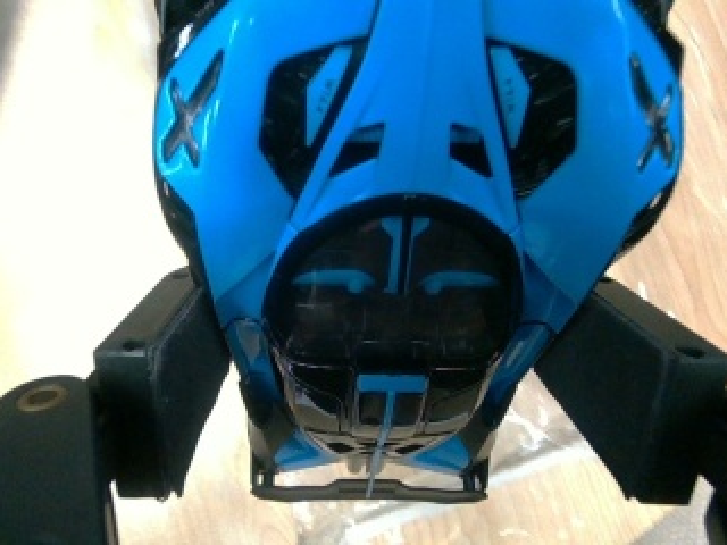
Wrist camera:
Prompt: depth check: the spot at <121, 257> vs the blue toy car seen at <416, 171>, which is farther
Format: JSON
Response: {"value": "spot at <121, 257>"}

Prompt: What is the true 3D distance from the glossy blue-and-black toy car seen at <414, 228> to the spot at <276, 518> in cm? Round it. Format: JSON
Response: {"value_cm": 24}

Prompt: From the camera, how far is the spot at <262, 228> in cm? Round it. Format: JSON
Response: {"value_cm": 7}

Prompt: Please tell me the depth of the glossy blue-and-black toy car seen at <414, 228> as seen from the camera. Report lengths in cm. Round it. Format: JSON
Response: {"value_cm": 6}

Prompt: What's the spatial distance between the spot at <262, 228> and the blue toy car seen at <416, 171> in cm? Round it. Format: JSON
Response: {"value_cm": 2}

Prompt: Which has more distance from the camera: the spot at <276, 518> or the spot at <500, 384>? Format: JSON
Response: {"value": "spot at <276, 518>"}

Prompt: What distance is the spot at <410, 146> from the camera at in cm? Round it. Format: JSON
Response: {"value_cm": 6}

